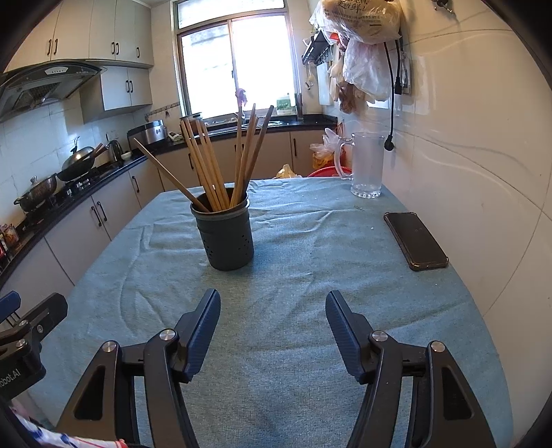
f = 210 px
(1) Quick one: depth of the point at [121, 145]? Report lengths in cm. Roughly is fine.
Solution: 155
(2) Depth check: which is nearer the camera, the point at [318, 232] or the point at [344, 123]?
Solution: point at [318, 232]
(3) Taking the point at [280, 267] as the reference, how far behind it is the point at [333, 175] in depth? Report lengths in cm. Roughly is fine.
Solution: 64
(4) Compared with the point at [152, 117], is the point at [338, 256] farther from the camera? Return a boolean.
Solution: False
(5) I'm wondering how far the point at [318, 232] is from the point at [338, 256]. Report lengths in cm. Roughly is fine.
Solution: 7
